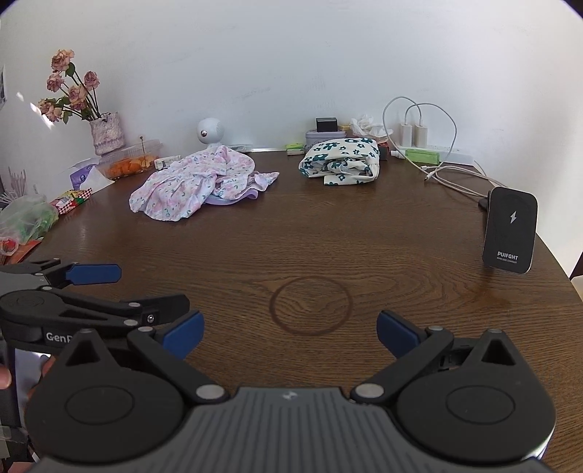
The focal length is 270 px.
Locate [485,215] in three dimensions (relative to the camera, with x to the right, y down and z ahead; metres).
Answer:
(0.324, -0.052, 0.369)

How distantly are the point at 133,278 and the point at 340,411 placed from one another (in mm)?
341

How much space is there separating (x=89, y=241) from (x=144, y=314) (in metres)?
0.413

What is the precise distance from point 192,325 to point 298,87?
2.442 ft

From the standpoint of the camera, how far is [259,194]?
0.502m

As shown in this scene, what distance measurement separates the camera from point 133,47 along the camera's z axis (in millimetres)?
685

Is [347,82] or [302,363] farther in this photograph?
[347,82]

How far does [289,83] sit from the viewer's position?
0.674 metres

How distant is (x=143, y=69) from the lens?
0.732m

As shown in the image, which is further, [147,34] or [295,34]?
[147,34]

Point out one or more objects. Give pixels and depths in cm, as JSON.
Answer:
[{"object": "black wireless charger stand", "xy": [511, 229], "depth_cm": 22.3}]

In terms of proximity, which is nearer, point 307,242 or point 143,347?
point 143,347

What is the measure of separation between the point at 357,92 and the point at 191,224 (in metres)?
0.559

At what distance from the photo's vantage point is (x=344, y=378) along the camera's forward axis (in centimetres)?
18.5

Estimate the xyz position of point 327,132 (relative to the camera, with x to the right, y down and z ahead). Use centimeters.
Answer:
(9.3, -29.8, 66.1)

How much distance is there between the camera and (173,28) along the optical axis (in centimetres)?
62.9

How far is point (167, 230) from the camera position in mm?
413

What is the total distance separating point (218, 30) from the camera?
24.23 inches
